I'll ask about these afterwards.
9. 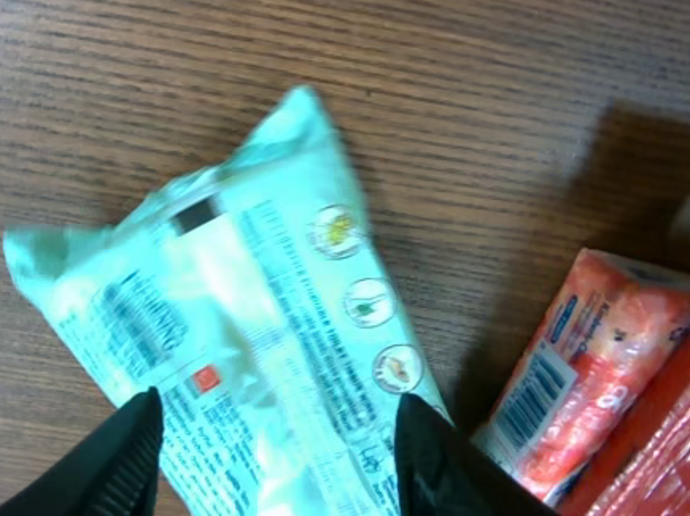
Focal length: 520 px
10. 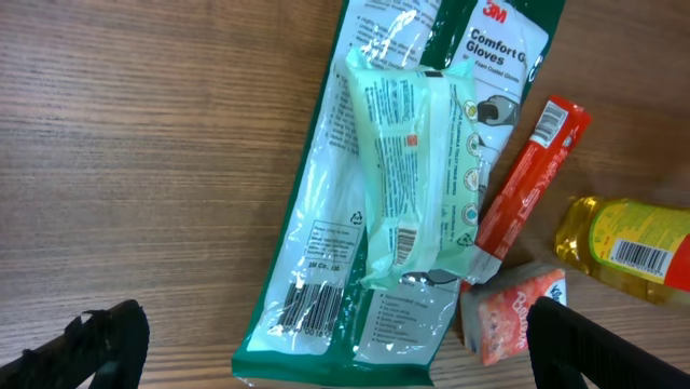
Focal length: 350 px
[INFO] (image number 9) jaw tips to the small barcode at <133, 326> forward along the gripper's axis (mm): 31
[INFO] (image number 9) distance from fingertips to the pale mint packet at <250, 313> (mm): 33
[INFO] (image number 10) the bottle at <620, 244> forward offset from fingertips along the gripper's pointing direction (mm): 121
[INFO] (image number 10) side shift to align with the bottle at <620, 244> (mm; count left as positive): -181
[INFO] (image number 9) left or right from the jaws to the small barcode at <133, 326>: left
